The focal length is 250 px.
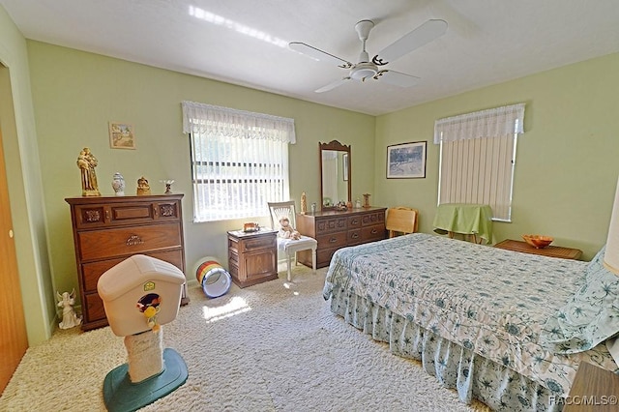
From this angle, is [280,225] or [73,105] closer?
[73,105]

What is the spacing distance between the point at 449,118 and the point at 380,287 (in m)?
3.16

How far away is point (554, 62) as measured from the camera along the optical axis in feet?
9.21

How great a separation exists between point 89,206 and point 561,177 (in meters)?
5.00

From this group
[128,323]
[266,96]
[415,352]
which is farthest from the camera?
[266,96]

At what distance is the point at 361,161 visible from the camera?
16.2ft

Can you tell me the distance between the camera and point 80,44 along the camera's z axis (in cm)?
238

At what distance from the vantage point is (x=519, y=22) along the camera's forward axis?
2.09 meters

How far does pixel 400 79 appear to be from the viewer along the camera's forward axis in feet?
8.36

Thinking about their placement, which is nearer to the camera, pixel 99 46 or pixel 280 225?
pixel 99 46

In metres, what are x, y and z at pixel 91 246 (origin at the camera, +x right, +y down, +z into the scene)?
(-1.94, 0.36, 2.25)

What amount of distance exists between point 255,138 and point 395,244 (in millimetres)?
2338

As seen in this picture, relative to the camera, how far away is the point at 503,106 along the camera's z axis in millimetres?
3350

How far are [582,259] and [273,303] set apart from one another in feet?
11.7

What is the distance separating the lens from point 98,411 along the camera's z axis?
150cm

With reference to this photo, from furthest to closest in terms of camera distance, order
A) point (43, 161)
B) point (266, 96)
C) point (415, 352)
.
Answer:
1. point (266, 96)
2. point (43, 161)
3. point (415, 352)

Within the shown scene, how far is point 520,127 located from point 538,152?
0.38 m

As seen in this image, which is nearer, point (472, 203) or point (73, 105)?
point (73, 105)

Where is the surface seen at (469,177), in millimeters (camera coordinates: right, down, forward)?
(2397, -427, 3783)

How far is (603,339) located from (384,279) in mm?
1172

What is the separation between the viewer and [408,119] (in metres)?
4.50

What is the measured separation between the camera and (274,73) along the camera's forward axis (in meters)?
3.08

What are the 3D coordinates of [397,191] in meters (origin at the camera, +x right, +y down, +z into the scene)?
(1.68, -0.28, 4.79)
